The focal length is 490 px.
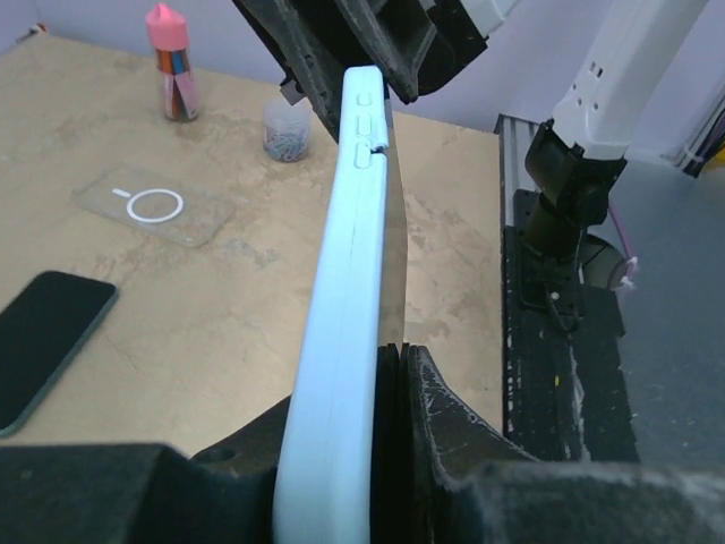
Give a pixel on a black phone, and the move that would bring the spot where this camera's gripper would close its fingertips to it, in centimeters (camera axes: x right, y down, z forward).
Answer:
(14, 351), offset (-27.1, 3.5, 24.6)

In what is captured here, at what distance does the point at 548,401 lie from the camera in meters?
0.414

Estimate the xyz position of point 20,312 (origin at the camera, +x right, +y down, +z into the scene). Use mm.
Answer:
(-277, 33, 419)

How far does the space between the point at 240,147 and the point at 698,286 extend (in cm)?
57.8

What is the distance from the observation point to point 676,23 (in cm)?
34.6

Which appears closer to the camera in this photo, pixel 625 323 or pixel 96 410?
pixel 96 410

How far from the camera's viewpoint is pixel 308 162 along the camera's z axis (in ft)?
2.036

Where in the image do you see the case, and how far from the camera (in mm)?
(343, 272), 81 mm

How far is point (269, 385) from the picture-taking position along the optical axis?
1.325 feet

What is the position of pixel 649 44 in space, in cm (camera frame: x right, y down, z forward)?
(22.3, -17.6, 35.8)

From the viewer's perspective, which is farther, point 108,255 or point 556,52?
point 556,52

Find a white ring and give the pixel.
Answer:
(151, 206)

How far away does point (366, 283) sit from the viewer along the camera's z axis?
7.8 centimetres

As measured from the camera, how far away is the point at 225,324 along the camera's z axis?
1.447 ft

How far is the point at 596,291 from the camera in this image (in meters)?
0.509

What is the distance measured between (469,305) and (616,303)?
16.5 centimetres

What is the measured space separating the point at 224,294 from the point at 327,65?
337mm

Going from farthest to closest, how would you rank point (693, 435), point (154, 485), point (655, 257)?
point (655, 257)
point (693, 435)
point (154, 485)

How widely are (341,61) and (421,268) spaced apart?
36.3 cm

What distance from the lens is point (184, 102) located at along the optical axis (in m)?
0.629
